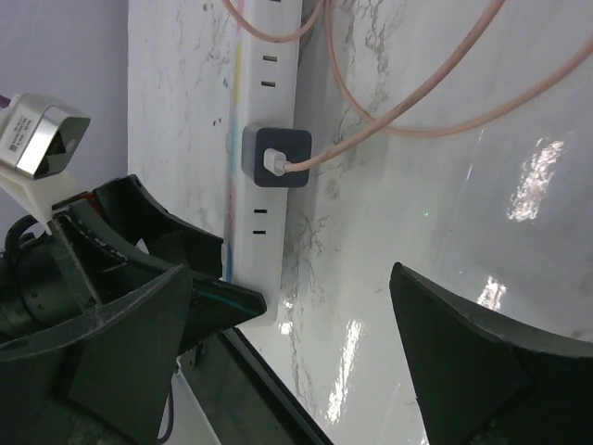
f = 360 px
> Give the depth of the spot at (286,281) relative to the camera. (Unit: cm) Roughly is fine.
Estimated at 28 cm.
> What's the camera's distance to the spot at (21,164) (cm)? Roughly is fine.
I'd estimate 20 cm.
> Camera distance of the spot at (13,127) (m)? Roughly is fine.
0.19 m or so.
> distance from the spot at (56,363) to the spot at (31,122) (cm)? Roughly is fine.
Best guess: 18 cm.
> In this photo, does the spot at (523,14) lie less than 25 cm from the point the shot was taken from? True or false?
True.
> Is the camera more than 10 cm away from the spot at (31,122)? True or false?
True.
